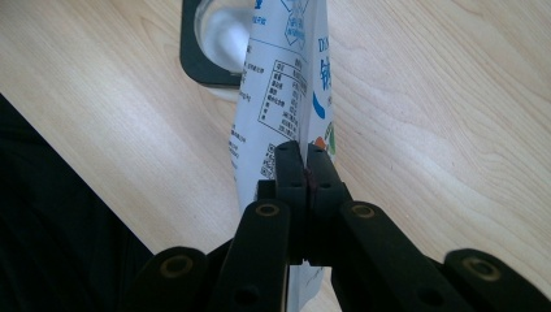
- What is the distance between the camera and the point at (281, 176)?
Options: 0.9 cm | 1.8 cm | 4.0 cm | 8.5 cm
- 8.5 cm
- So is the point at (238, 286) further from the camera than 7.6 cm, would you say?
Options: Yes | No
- No
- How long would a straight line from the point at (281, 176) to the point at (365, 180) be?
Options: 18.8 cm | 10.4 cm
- 18.8 cm
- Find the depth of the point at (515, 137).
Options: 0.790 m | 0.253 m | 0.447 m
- 0.253 m
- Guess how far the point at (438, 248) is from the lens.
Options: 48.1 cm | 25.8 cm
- 25.8 cm
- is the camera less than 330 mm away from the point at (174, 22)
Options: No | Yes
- Yes
